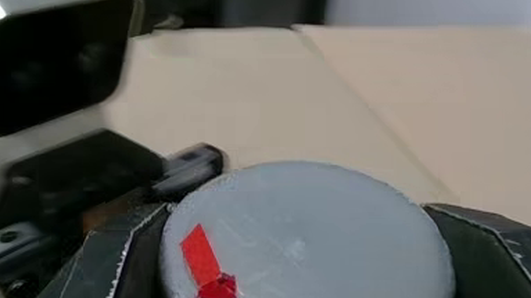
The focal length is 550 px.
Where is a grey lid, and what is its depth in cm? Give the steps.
Pixel: (302, 268)
Opposite edges: (164, 285), (454, 285)
Apparent size = 454 - 164 = 290 px
Real size ≈ 4.3 cm
Depth = focal length × real size / apparent size = 550 × 4.3 / 290 = 8.2 cm
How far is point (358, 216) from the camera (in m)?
0.092
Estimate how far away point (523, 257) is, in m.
0.071
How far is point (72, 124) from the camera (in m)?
0.158
